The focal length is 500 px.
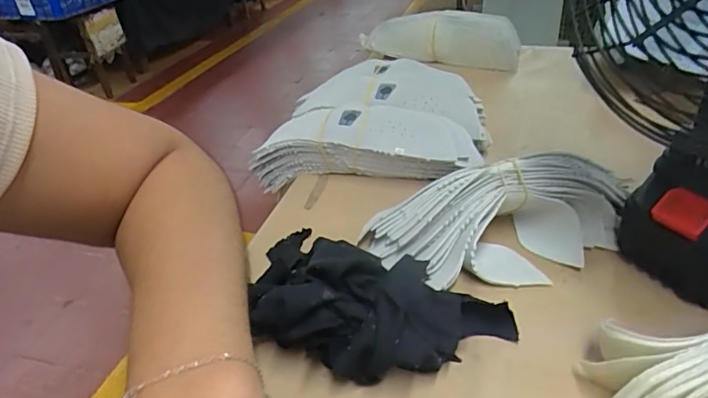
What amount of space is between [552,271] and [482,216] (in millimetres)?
61

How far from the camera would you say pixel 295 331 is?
26.9cm

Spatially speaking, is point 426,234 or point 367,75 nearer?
point 426,234

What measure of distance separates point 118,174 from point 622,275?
1.042ft

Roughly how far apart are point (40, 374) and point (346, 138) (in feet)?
3.988

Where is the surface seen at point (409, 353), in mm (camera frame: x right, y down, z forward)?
(28, 79, 255)

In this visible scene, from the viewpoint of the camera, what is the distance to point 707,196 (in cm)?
28.5

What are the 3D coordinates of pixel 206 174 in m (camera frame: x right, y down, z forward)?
(-0.088, -0.015, 0.301)

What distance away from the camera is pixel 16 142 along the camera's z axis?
22.2cm

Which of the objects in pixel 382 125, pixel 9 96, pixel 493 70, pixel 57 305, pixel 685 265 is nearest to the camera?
pixel 9 96

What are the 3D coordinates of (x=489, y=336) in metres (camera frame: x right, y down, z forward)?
(0.078, 0.079, 0.289)

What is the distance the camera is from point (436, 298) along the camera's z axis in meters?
0.277

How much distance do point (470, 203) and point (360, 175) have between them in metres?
0.136

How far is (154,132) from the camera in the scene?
29.9 centimetres

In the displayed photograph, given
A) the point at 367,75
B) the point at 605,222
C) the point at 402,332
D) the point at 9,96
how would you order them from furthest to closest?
the point at 367,75, the point at 605,222, the point at 402,332, the point at 9,96

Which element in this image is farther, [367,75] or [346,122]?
[367,75]

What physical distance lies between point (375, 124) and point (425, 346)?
0.225 m

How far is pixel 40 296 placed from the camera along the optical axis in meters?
1.512

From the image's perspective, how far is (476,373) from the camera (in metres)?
0.272

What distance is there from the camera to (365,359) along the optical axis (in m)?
0.261

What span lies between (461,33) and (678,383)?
527mm

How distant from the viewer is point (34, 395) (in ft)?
3.920
